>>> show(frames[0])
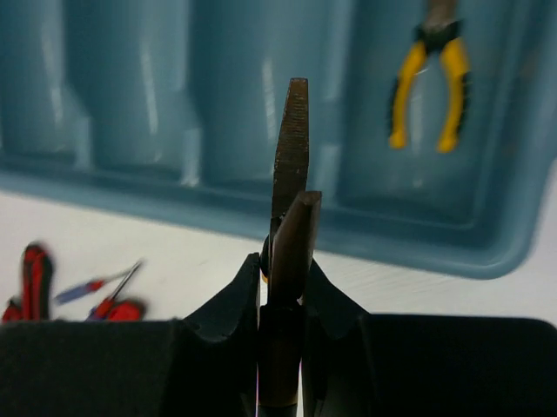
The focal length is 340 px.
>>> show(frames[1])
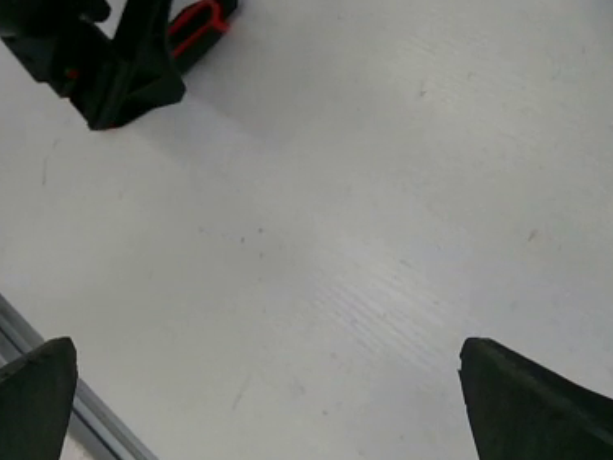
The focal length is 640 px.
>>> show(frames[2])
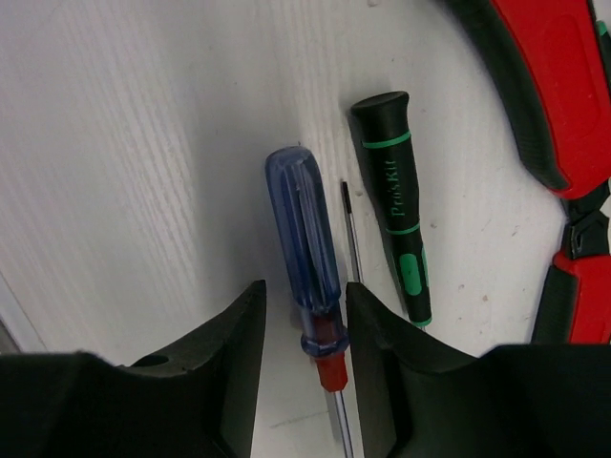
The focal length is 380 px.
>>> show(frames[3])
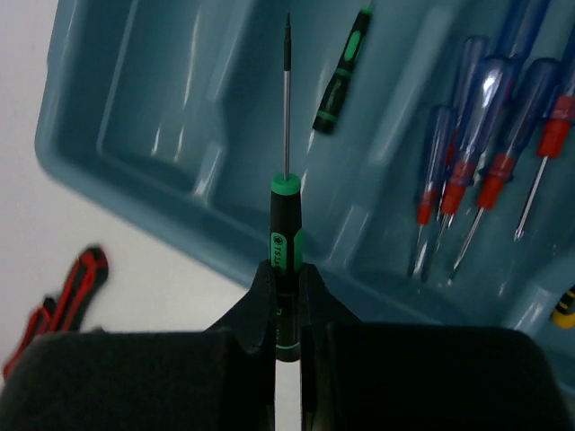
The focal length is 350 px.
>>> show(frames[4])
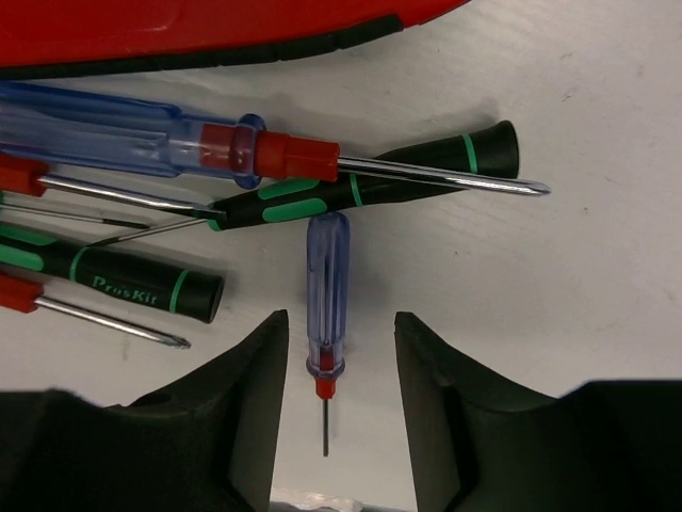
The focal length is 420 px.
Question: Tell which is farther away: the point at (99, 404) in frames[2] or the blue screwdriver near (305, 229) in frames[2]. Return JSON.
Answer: {"value": "blue screwdriver near (305, 229) in frames[2]"}

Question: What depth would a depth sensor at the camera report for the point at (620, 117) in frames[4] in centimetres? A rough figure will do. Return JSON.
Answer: {"value_cm": 13}

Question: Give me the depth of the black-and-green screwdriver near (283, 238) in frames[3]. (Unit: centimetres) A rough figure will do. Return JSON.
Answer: {"value_cm": 13}

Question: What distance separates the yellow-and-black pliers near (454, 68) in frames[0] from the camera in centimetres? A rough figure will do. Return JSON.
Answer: {"value_cm": 26}

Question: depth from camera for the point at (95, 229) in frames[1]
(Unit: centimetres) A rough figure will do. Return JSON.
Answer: {"value_cm": 50}

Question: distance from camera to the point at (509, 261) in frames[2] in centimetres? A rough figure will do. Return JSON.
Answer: {"value_cm": 17}

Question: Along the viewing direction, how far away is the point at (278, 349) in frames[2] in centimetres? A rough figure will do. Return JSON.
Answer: {"value_cm": 16}

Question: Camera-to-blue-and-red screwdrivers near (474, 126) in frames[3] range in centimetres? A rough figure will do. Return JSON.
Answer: {"value_cm": 23}

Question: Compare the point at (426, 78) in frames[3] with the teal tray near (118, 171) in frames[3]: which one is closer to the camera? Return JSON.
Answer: {"value": "point at (426, 78) in frames[3]"}

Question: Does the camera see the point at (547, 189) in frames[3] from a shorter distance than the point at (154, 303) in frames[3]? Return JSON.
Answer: {"value": true}

